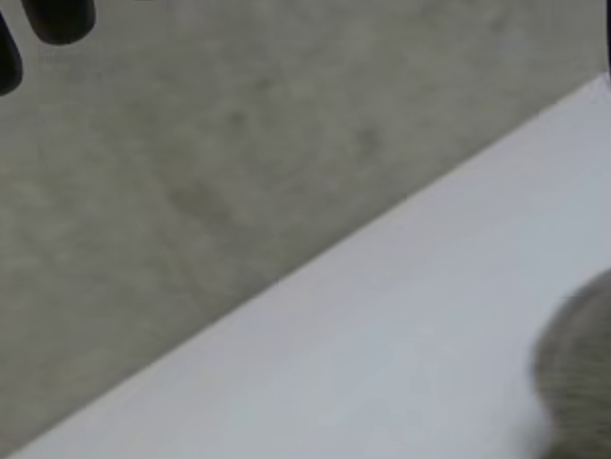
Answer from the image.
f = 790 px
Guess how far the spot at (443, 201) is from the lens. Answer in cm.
73.6 cm
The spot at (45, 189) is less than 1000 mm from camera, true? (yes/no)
Yes
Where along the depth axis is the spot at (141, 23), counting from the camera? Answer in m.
0.679 m
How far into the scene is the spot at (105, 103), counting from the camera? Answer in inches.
26.3 in
